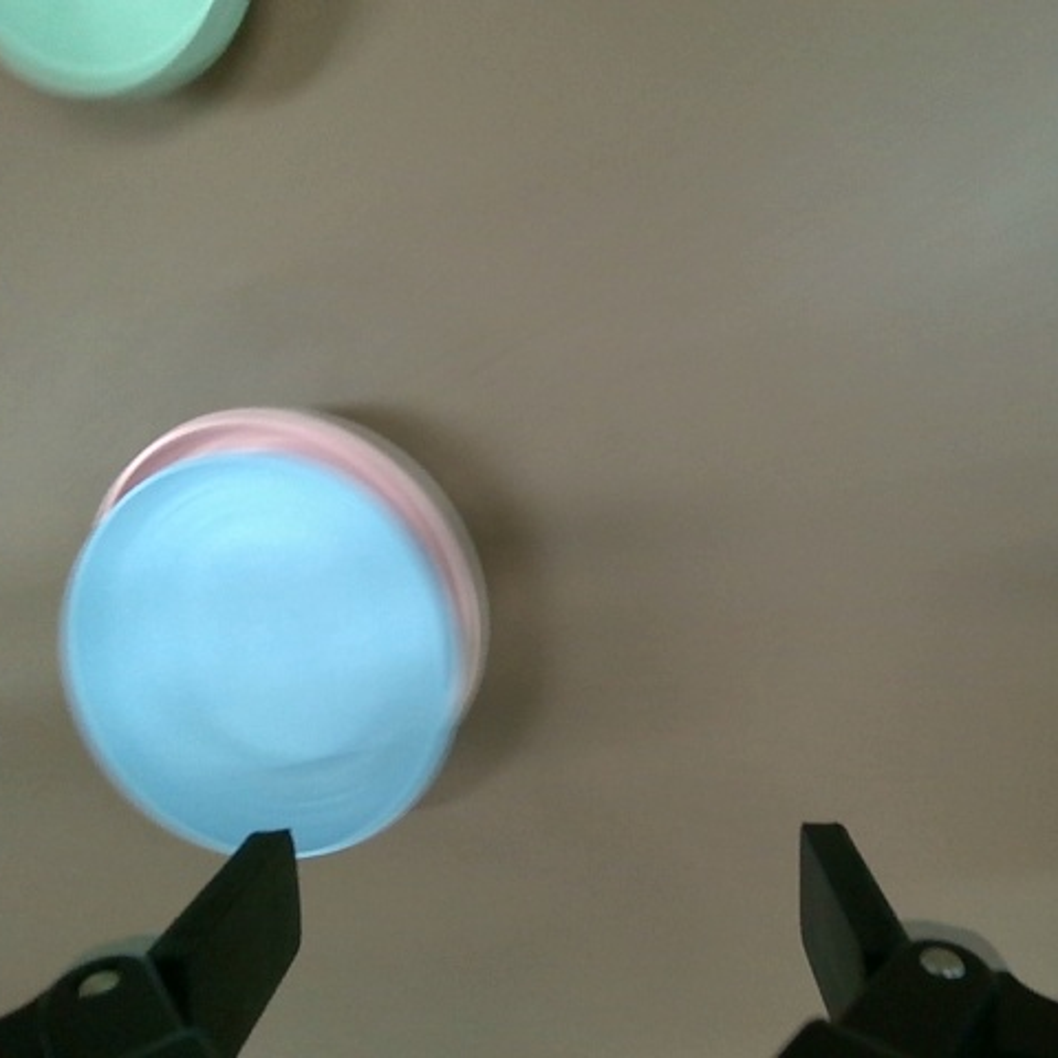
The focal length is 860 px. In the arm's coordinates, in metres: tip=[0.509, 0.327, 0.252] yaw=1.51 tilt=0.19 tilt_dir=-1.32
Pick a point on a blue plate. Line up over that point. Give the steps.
Blue plate: at (261, 651)
Where the gripper would land: (673, 566)
Gap right in the picture ≈ -0.181 m
Gap up in the picture ≈ -0.029 m
Picture right, in the arm's axes = (cos(yaw), sin(yaw)) = (cos(1.51), sin(1.51)) = (0.061, 0.998)
Picture up, in the arm's axes = (-sin(yaw), cos(yaw)) = (-0.998, 0.061)
Move = gap right × picture right + gap up × picture up = -0.181 × (0.061, 0.998) + (-0.029) × (-0.998, 0.061) = (0.018, -0.182) m
New position = tip + move = (0.509, 0.327) + (0.018, -0.182) = (0.527, 0.145) m
Distance to move = √(0.018² + (-0.182)²) = 0.183 m
Lined up before moving (within 0.02 m)? 0.183 ≥ 0.02, so no
